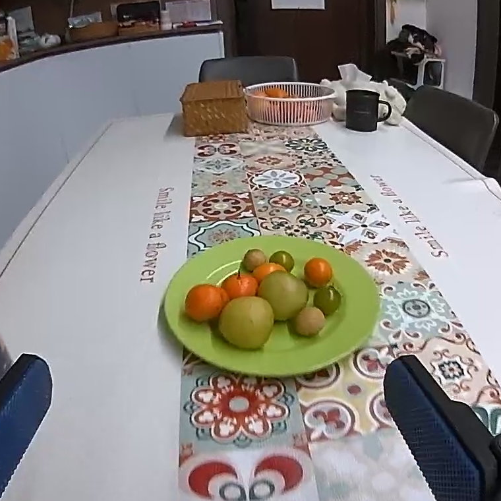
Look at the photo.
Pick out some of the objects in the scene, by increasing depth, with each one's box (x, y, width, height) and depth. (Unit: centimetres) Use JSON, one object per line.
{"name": "brown round fruit", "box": [218, 297, 56, 53], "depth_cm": 34.7}
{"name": "green plate", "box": [163, 236, 217, 141], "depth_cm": 35.1}
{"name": "brown round fruit", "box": [292, 307, 34, 30], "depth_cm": 36.9}
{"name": "green lime", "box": [313, 285, 29, 31], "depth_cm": 39.6}
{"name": "dark gray chair", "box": [404, 86, 94, 84], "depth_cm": 79.6}
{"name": "black mug", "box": [345, 90, 47, 42], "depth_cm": 92.7}
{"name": "woven brown basket", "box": [181, 80, 67, 56], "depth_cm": 94.8}
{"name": "white plastic basket", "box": [245, 82, 90, 44], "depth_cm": 96.3}
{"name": "dark gray chair", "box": [198, 56, 101, 30], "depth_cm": 140.2}

